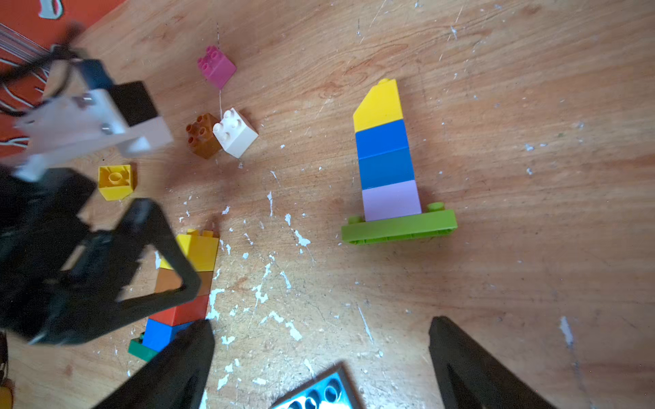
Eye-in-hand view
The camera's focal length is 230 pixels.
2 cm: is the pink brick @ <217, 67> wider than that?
yep
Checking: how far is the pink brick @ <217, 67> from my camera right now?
25.8 cm
